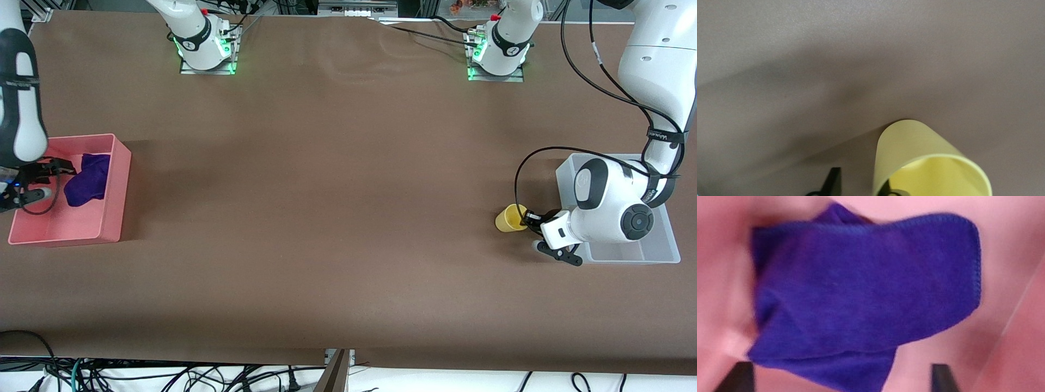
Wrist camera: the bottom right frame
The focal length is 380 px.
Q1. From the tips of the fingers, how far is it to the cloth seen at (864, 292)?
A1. 104 millimetres

